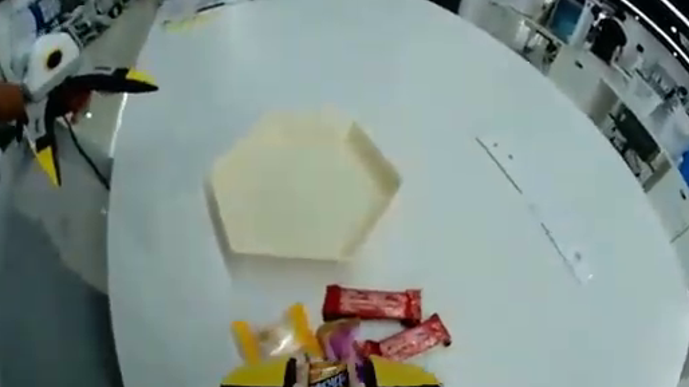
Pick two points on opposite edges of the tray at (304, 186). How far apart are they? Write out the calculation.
Physical size ≈ 21.5 cm
Edges: (212, 185), (398, 185)
Size in pixels = 398 − 212 = 186 px
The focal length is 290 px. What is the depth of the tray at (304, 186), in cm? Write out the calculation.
Depth = focal length × physical size ÷ size in pixels = 290 × 21.5 ÷ 186 = 33.5 cm
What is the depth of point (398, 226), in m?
0.322
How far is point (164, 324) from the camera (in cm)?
25.1
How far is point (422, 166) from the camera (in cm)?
37.1
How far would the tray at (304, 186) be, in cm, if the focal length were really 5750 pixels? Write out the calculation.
Depth = focal length × physical size ÷ size in pixels = 5750 × 21.5 ÷ 186 = 664.7 cm
